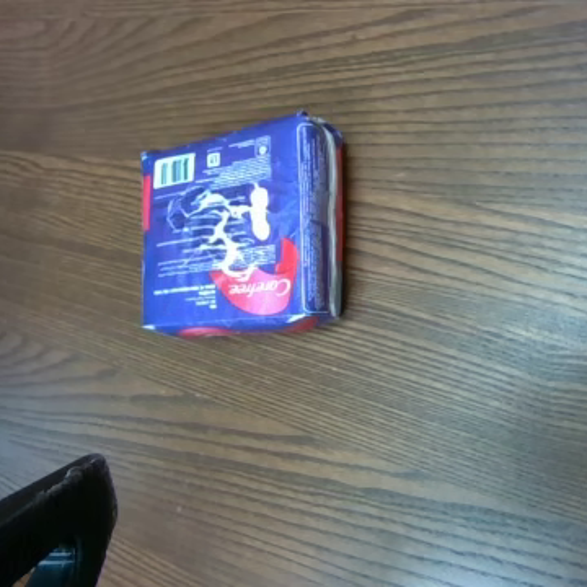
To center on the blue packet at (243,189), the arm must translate left.
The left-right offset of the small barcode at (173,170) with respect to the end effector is 12.2 centimetres to the left.
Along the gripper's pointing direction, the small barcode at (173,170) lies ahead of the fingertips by 25.7 centimetres.
